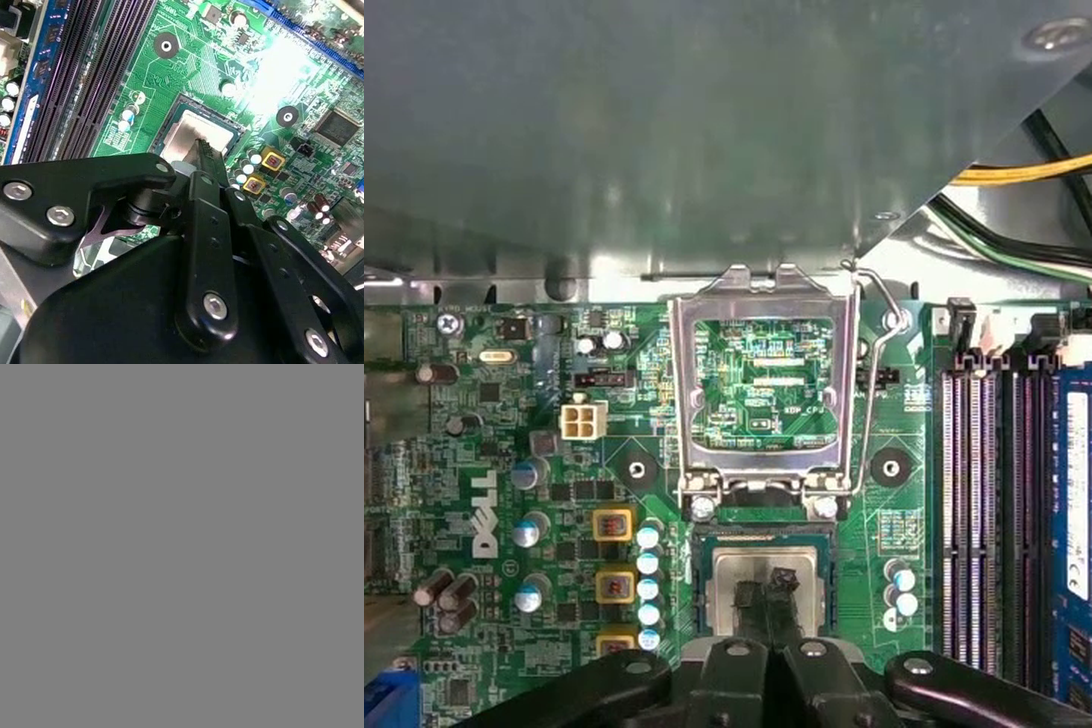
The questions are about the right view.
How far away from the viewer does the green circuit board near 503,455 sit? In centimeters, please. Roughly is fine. Roughly 18 cm.
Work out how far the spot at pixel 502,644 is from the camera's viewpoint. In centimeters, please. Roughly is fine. Roughly 18 cm.
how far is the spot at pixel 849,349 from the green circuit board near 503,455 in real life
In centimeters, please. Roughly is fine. Roughly 11 cm.
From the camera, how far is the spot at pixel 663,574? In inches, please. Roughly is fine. Roughly 7 in.
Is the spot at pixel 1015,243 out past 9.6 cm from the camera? Yep.
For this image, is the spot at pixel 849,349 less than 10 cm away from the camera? Nope.
